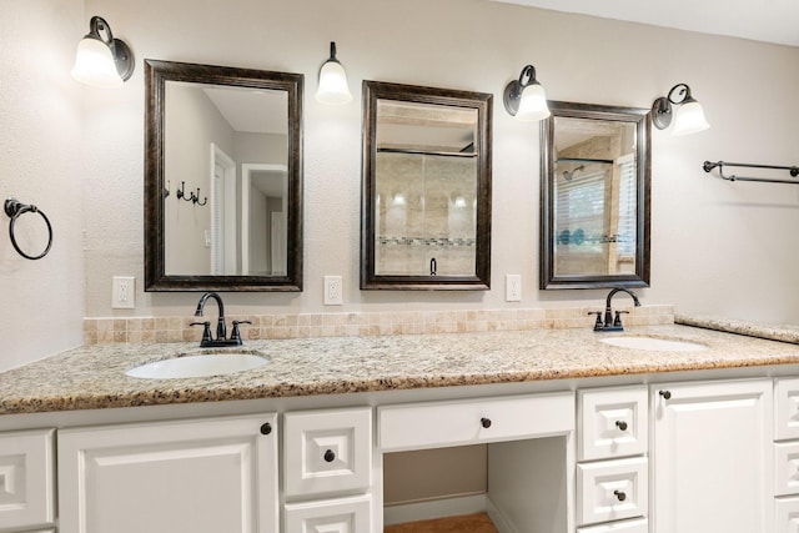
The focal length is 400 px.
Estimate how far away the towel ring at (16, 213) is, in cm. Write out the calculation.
Edges: (28, 204), (28, 260)
Real size ≈ 15.8 cm
Size in pixels = 260 - 204 = 56 px
Depth = focal length · real size / size in pixels = 400 · 15.8 / 56 = 112.9 cm
